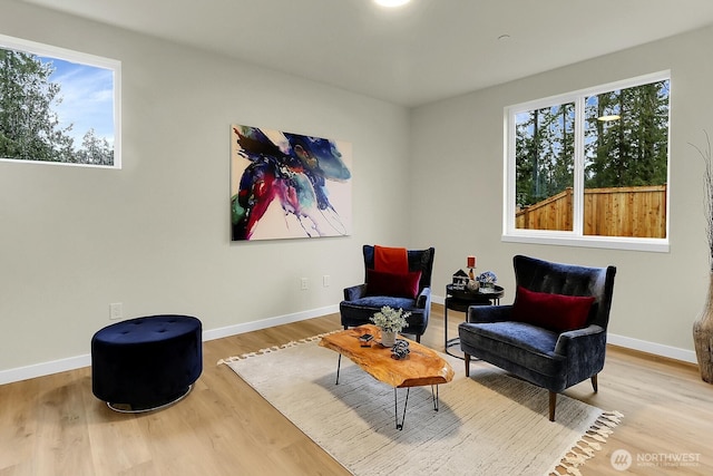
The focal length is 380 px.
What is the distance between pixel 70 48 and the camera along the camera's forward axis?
298cm

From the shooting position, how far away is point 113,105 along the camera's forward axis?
3229 mm

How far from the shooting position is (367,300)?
3658mm

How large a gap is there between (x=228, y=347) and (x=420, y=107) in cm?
400

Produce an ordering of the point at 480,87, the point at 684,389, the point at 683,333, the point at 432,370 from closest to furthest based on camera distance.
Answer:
the point at 432,370 < the point at 684,389 < the point at 683,333 < the point at 480,87

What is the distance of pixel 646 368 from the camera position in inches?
124

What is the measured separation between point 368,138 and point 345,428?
3.71m

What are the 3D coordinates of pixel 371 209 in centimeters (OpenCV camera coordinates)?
(20, -39, 516)

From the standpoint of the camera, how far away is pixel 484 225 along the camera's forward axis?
15.6 feet

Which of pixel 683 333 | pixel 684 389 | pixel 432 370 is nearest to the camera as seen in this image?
pixel 432 370

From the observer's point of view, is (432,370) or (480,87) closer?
(432,370)

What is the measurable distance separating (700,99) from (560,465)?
10.4ft

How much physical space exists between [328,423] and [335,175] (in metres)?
2.99

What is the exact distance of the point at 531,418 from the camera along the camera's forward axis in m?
2.38

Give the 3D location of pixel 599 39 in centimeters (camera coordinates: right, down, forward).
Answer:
(210, -171, 331)

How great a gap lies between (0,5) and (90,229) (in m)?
1.66

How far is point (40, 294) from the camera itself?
9.55 feet

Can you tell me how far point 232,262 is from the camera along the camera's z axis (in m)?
3.91

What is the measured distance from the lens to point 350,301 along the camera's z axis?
366 cm

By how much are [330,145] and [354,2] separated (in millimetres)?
1955

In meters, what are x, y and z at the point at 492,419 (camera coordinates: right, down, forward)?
(0.84, 1.12, 2.36)

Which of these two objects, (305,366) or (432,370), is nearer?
(432,370)
